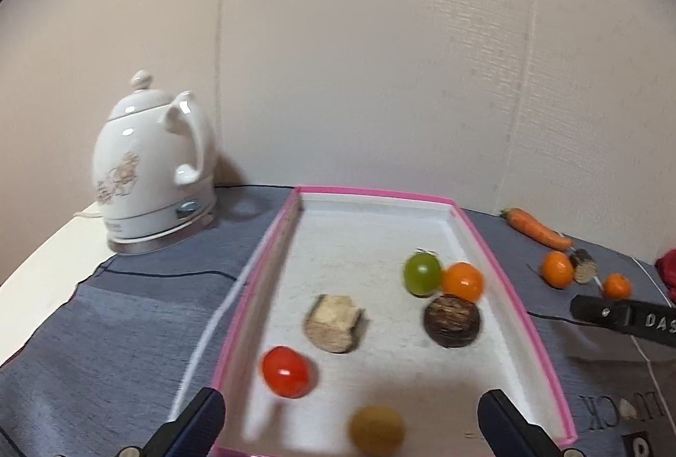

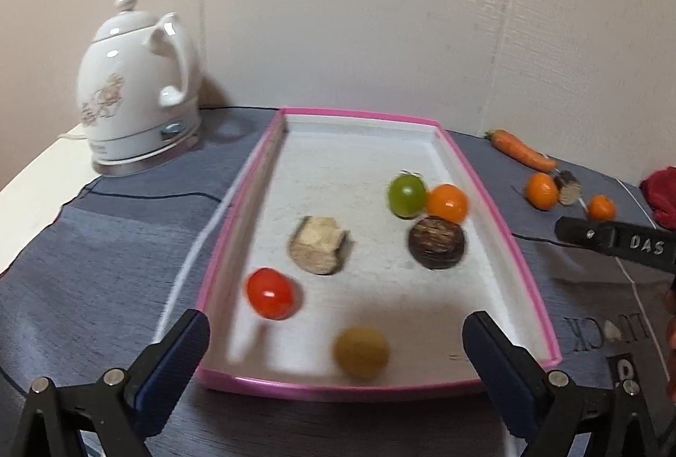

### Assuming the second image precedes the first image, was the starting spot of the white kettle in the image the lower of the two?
No.

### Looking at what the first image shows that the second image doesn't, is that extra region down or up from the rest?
Up.

